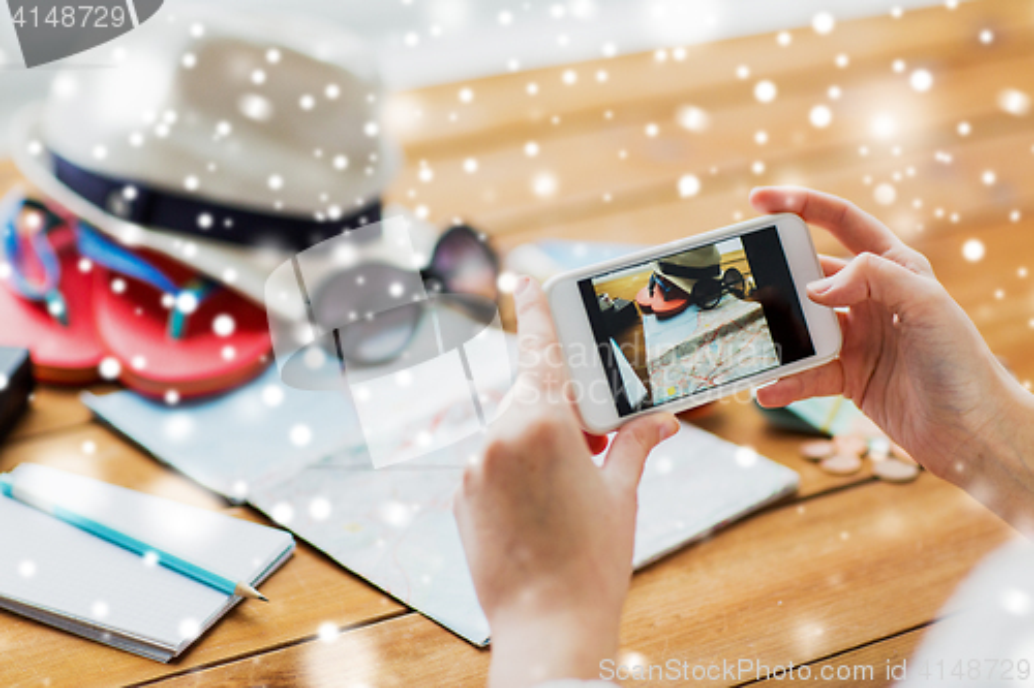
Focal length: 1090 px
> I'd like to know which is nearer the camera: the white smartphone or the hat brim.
the white smartphone
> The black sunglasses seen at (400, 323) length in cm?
around 13.3 centimetres
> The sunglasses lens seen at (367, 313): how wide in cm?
around 5.5 centimetres
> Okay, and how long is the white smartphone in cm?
around 12.6 centimetres
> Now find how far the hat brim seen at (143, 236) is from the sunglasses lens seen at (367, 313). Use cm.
around 15.1 centimetres
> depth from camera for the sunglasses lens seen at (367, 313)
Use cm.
around 59.1 centimetres
